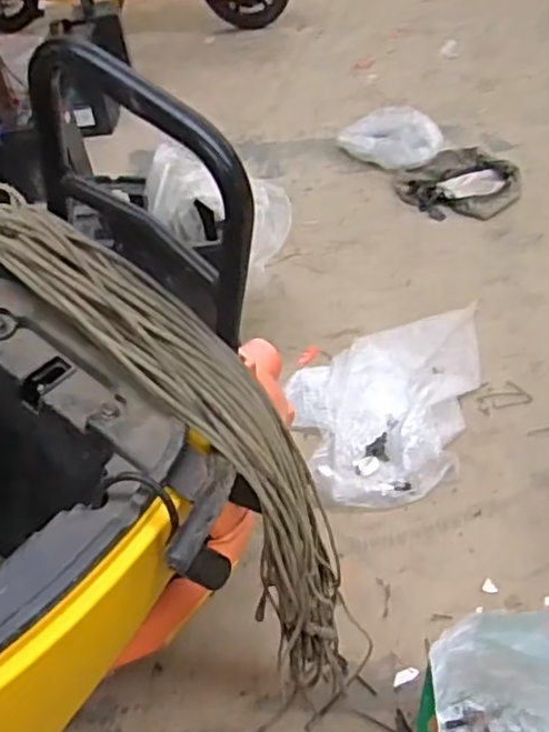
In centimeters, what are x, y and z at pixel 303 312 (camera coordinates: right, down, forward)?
(6.2, -9.5, 148.3)

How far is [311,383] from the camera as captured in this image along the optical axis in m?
1.280

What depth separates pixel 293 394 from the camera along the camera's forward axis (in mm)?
1264

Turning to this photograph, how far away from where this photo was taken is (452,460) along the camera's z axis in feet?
3.690

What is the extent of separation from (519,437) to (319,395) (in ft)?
1.143

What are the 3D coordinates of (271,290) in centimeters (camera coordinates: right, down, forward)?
(-0.4, -14.2, 150.7)

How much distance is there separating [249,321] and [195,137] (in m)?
1.063

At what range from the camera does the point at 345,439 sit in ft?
3.885

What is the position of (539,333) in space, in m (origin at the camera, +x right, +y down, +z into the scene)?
(0.515, -0.050, 1.387)

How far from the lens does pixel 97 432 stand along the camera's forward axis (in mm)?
492

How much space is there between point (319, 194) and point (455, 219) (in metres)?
0.331

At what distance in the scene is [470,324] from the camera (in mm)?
1390

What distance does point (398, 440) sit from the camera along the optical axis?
115.8 centimetres

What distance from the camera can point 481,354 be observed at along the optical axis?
1.348 m

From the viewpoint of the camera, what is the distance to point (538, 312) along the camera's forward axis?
4.727 ft

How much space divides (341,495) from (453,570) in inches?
7.99

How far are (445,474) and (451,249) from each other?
0.683 metres

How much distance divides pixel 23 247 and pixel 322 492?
2.219 feet
